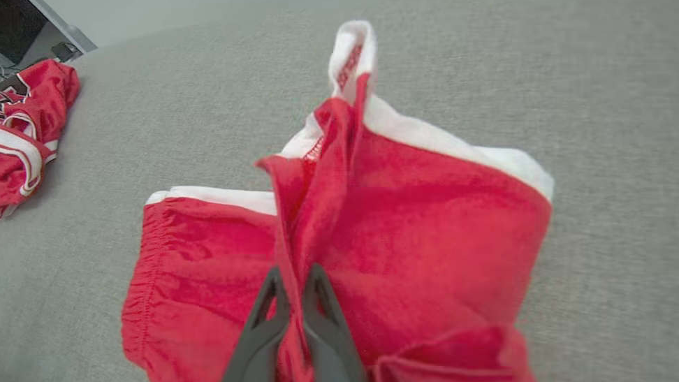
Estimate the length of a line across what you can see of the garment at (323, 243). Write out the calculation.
Actual size ≈ 18.5 cm
Edge pixels: (141, 243), (540, 243)
Size in pixels = 540 - 141 = 399 px
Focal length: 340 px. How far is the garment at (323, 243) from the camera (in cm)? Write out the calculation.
Distance from the camera = focal length * actual size / size in pixels = 340 * 18.5 / 399 = 15.8 cm
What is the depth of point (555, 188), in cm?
16.4
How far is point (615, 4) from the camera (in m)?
0.20
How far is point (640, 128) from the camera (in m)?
0.16
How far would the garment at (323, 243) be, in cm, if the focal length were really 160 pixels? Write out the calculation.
Distance from the camera = focal length * actual size / size in pixels = 160 * 18.5 / 399 = 7.4 cm
